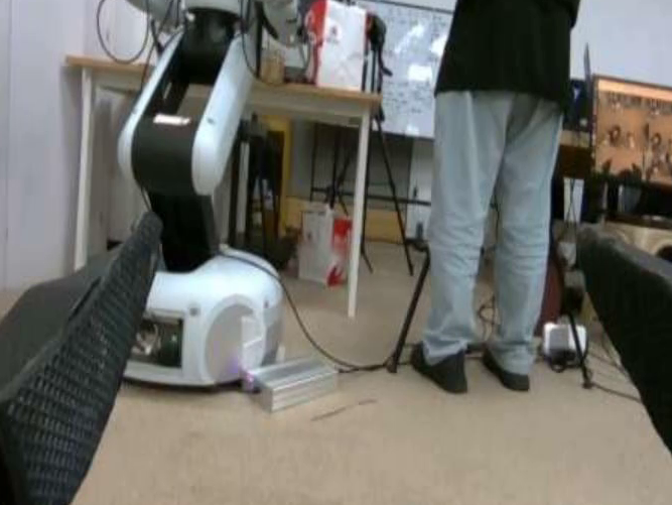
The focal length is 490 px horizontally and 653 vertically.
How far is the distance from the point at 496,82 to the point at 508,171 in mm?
221

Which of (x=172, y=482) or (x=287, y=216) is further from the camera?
(x=287, y=216)

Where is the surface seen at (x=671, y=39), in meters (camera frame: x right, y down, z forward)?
(2.801, -1.333, 4.083)

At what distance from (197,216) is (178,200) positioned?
0.171 feet

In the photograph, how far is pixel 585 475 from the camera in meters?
1.02

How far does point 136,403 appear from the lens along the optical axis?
1.10 metres

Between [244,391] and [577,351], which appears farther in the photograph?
[577,351]

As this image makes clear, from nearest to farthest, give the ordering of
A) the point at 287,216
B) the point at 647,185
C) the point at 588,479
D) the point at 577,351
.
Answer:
the point at 588,479 → the point at 577,351 → the point at 647,185 → the point at 287,216

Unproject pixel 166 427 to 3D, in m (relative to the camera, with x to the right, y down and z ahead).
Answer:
(-0.350, 0.272, 1.017)

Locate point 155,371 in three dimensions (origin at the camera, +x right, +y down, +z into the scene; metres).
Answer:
(-0.416, 0.205, 1.133)

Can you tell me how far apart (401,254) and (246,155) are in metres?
1.13

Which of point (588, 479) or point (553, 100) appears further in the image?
point (553, 100)

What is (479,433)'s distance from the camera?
113.6 centimetres

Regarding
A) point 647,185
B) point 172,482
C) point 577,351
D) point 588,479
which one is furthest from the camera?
point 647,185

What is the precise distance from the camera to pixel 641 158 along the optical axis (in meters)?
1.83

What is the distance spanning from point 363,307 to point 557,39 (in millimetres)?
1087

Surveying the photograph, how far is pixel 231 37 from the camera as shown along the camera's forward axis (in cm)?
137.1

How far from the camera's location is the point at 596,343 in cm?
186.7

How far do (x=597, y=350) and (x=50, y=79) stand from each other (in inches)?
83.18

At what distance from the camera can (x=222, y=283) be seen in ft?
3.80

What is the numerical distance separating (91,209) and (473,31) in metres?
1.68

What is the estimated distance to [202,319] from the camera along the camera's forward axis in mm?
1120

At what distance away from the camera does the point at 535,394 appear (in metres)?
1.38
